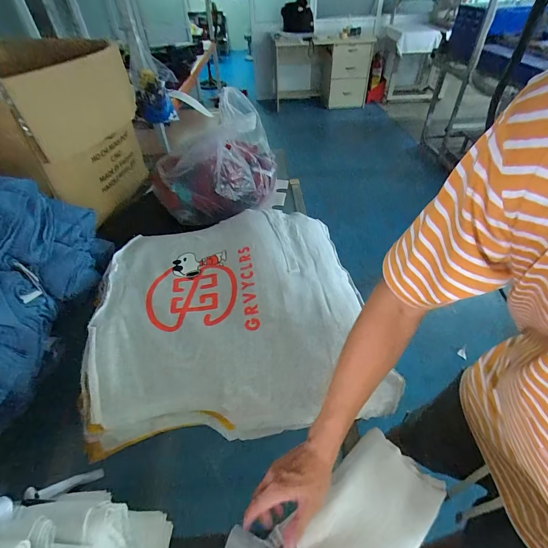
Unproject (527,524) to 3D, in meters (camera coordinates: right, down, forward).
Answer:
(0.369, 0.364, 0.448)

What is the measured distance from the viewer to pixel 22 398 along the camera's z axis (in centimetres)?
64.6

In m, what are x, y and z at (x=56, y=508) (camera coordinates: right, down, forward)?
(-0.320, 0.345, 0.453)

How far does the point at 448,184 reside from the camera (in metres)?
0.305

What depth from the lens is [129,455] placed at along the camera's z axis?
601mm

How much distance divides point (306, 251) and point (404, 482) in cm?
57.2

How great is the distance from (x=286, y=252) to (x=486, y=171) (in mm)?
630

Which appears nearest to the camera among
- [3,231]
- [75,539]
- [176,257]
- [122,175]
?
[75,539]

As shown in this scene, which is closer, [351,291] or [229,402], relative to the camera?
[229,402]

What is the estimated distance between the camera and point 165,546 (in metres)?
0.496

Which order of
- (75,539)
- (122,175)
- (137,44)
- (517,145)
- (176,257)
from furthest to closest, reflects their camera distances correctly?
(137,44), (122,175), (176,257), (75,539), (517,145)

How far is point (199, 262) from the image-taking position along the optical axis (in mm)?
853

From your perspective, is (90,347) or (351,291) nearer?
(90,347)

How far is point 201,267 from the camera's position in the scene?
2.751ft

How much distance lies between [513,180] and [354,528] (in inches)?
20.59

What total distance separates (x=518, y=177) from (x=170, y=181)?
1032mm

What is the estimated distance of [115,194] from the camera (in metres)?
1.161

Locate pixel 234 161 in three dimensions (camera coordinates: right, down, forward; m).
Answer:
(-0.129, -0.372, 1.016)

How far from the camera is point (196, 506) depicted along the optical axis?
1.870 feet

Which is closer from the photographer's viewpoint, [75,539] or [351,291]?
[75,539]

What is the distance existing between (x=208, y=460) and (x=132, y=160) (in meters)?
1.098

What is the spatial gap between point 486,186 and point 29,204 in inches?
34.99

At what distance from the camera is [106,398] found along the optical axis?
0.583 meters
